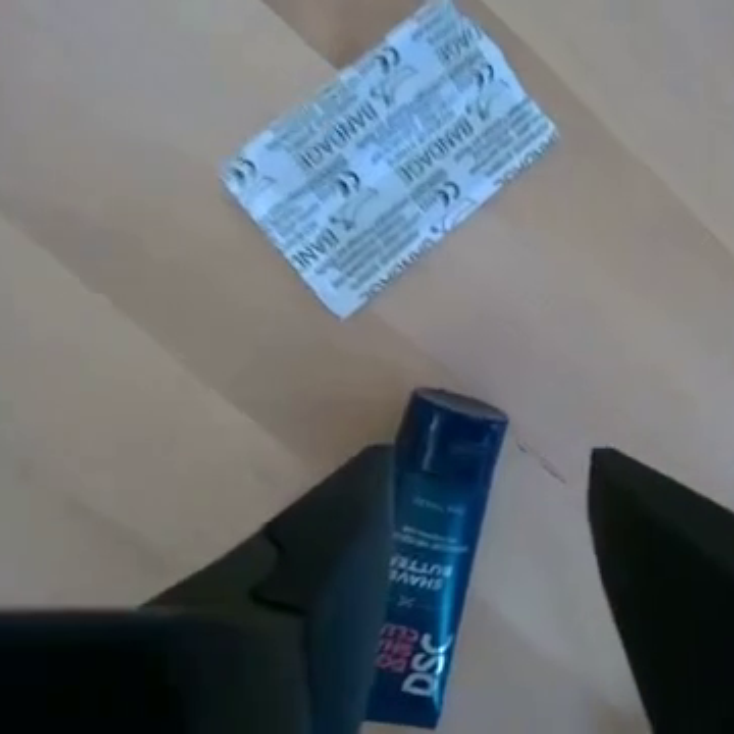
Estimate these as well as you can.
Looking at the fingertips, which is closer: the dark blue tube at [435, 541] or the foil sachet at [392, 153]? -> dark blue tube
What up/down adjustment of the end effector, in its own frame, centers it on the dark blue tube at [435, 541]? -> 2.0 inches down
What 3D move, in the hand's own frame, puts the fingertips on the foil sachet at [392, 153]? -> 0.9 inches left, 1.8 inches up, 4.4 inches forward
